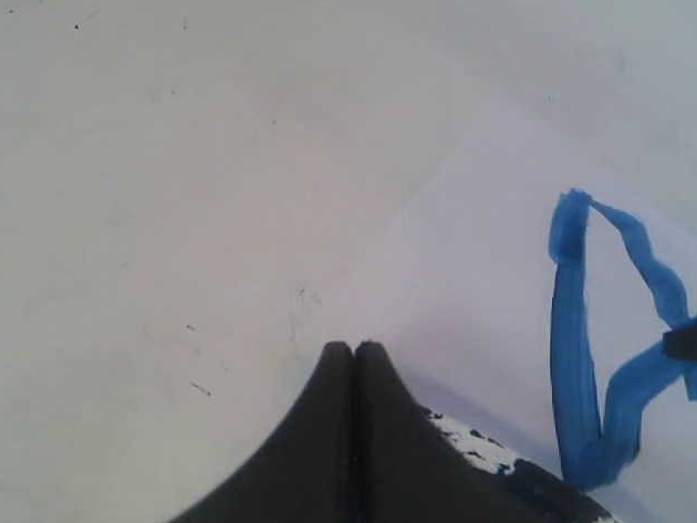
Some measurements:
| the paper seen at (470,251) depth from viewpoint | 0.344 meters. |
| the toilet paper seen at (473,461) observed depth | Not visible. |
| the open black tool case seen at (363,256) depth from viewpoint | Not in view. |
